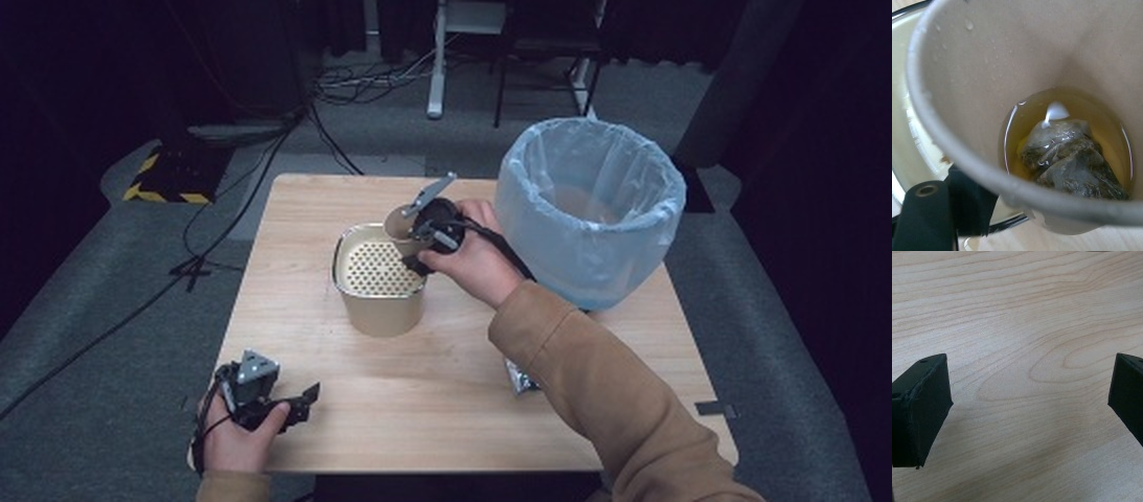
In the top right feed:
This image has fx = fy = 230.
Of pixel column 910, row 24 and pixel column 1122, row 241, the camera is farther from pixel column 1122, row 241.
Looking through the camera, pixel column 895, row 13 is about 6 inches away.
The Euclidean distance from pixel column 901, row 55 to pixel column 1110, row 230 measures 9 inches.
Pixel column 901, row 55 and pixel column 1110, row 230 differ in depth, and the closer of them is pixel column 901, row 55.
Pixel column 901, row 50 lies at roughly 6 inches from the camera.
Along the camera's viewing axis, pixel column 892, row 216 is 9 inches out.
